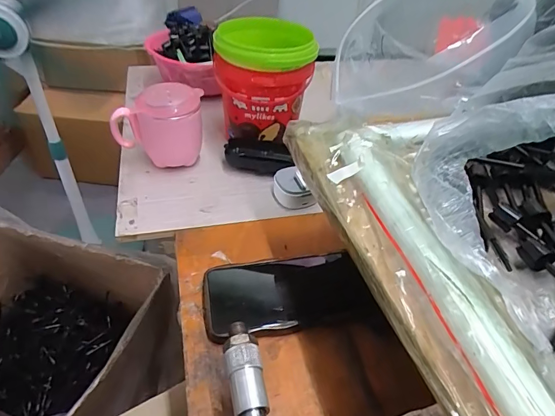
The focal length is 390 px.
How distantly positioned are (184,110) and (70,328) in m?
0.664

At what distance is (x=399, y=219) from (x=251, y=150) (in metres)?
0.337

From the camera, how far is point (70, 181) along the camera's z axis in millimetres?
1154

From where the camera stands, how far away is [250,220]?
461 millimetres

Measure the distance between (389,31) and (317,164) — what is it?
0.314 meters

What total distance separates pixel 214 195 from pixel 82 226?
0.921 meters

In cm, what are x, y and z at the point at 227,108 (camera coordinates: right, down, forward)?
(-6.9, -13.7, 53.4)

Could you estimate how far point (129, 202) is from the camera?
472mm

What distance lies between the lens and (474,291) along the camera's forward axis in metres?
0.202

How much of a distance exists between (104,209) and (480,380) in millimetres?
1602

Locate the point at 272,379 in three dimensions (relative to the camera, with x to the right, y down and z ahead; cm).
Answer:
(-0.4, 13.9, 31.4)

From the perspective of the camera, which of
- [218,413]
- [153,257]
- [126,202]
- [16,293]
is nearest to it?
[218,413]

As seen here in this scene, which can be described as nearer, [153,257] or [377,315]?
[377,315]

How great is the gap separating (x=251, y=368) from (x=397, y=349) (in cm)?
15.3

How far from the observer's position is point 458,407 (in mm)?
170

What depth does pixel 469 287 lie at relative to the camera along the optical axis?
0.666ft

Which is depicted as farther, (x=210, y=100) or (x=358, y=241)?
(x=210, y=100)

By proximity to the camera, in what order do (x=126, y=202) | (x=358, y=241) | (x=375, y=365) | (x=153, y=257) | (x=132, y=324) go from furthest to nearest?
(x=153, y=257) > (x=132, y=324) > (x=126, y=202) > (x=375, y=365) > (x=358, y=241)

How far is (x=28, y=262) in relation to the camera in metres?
0.919

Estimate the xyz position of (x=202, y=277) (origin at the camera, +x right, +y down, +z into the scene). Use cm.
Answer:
(-7.5, 6.9, 38.7)

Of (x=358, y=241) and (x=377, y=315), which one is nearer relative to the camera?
(x=358, y=241)

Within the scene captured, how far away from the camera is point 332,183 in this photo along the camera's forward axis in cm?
29.3

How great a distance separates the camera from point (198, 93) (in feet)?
1.635
